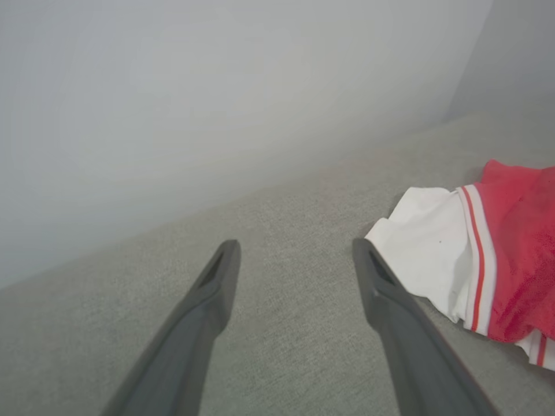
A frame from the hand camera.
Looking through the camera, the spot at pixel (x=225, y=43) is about 320 mm away.
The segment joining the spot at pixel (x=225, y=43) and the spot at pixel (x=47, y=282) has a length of 308 mm.
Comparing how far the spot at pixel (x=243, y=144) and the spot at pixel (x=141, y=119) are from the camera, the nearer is the spot at pixel (x=141, y=119).
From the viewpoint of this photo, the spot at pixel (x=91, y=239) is 421 mm away.
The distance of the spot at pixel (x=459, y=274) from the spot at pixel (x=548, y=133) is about 342 mm.
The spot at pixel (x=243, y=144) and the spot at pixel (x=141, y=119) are 139 mm apart.
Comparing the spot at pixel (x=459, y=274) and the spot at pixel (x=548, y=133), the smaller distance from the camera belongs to the spot at pixel (x=459, y=274).
